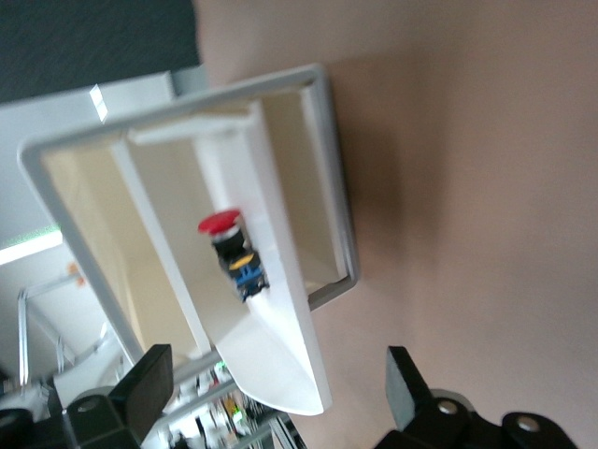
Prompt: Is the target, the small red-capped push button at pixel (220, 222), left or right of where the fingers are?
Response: Left, that's it.

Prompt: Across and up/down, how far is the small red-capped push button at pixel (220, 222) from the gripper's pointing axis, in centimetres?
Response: Move 6.0 centimetres to the left and 5.5 centimetres up.

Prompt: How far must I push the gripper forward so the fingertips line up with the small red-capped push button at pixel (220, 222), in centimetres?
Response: 15.2 centimetres more.

